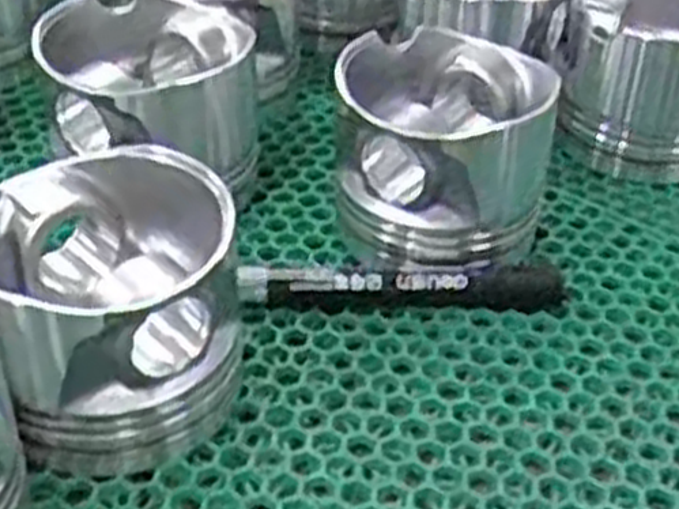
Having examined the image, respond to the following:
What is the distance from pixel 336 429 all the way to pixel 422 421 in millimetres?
31

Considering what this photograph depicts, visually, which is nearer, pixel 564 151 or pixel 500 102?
pixel 500 102

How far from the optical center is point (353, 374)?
1.312ft

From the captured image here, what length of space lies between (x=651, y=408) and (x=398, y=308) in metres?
0.104

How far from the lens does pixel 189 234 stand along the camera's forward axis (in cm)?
39.1

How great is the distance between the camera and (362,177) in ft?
1.416

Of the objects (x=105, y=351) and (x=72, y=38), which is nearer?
(x=105, y=351)

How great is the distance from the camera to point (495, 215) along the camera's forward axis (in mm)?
439

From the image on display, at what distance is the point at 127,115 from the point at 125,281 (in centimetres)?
10.2

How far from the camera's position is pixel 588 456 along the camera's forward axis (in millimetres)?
373

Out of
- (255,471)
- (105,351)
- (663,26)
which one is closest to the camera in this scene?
(105,351)

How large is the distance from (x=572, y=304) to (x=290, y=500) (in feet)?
0.490

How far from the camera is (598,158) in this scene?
51.5cm

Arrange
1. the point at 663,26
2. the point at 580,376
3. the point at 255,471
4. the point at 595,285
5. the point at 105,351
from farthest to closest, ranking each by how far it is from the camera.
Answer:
1. the point at 663,26
2. the point at 595,285
3. the point at 580,376
4. the point at 255,471
5. the point at 105,351

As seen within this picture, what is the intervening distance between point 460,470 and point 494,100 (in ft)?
0.540

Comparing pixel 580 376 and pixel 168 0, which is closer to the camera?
pixel 580 376

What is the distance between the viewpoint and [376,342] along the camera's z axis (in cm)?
41.5

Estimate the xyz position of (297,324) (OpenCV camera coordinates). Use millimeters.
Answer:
(-16, 27, 421)

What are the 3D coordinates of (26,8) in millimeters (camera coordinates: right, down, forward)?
(-155, -122, 553)

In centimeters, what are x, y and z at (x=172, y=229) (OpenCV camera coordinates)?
(-5.9, -0.9, 39.2)

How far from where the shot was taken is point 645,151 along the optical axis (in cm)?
50.6

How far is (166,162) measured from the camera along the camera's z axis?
0.375m

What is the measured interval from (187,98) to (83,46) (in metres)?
0.051
